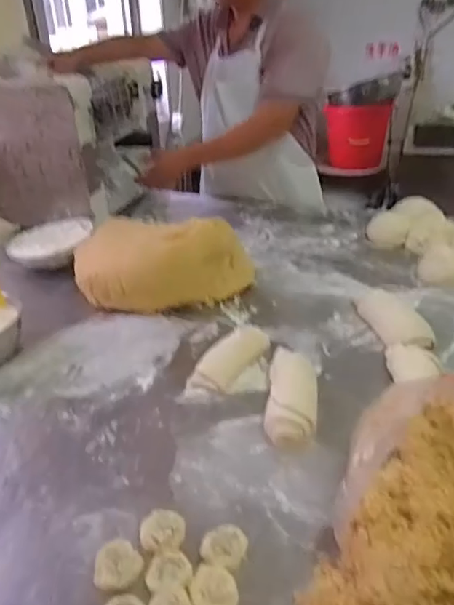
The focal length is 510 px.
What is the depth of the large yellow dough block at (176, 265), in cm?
103.9
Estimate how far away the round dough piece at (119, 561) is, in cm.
56.4
